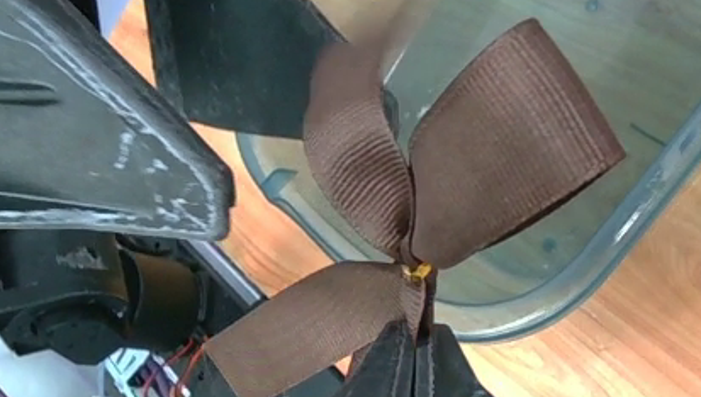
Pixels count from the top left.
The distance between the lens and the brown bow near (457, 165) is 0.117 m.
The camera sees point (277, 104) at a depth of 0.202 m.
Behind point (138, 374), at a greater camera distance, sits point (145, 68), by 0.082 m.
